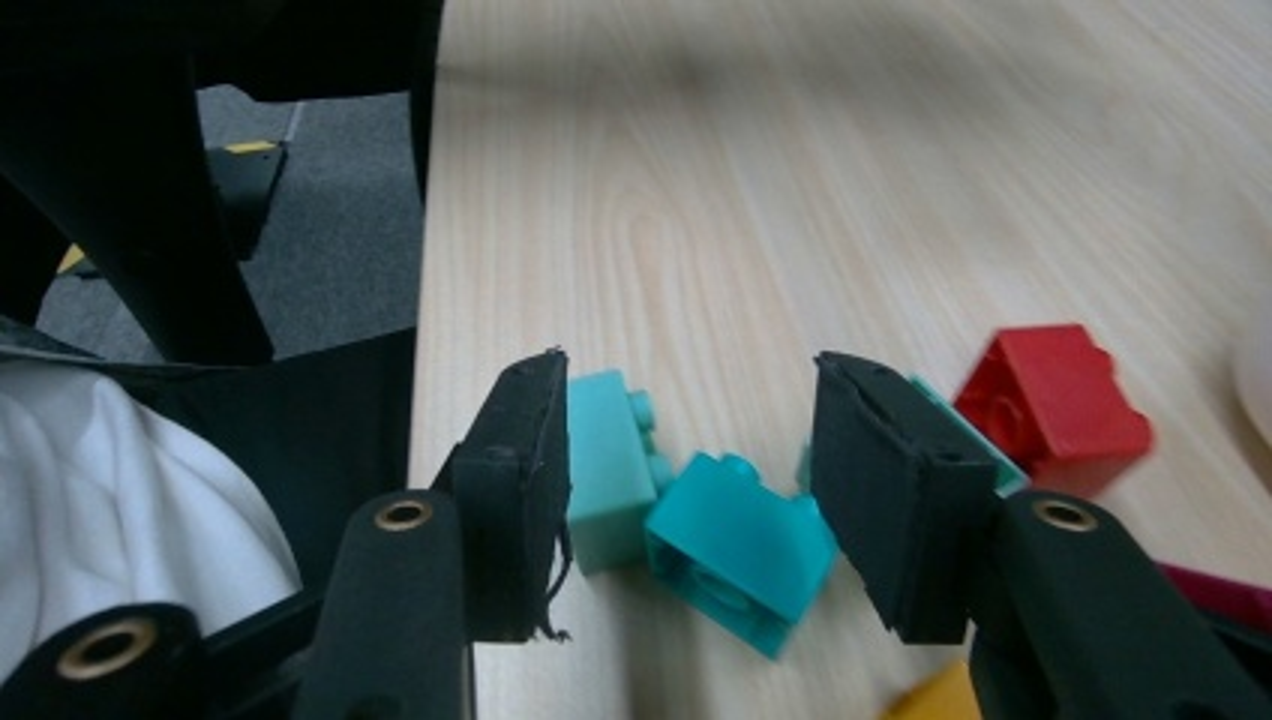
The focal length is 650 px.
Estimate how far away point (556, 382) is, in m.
0.092
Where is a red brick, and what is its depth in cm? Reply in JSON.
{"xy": [1054, 400], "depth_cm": 13.0}
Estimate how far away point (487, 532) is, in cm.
7.1
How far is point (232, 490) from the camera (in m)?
0.214
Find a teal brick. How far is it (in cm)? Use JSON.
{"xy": [742, 547], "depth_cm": 11.8}
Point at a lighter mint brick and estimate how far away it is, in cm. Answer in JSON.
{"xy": [610, 463], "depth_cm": 12.7}
